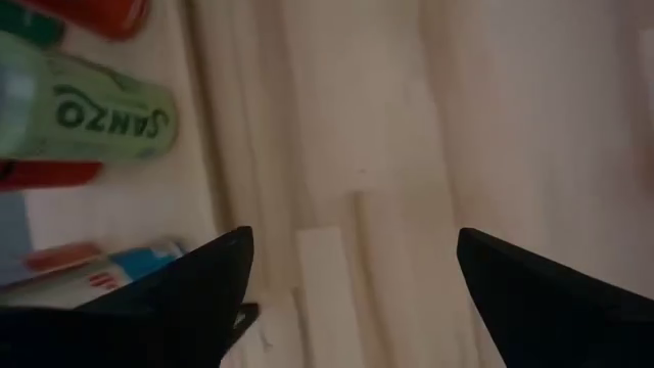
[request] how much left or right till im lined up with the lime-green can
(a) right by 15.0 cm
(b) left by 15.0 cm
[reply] (b)
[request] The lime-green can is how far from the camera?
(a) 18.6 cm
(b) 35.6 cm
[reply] (a)
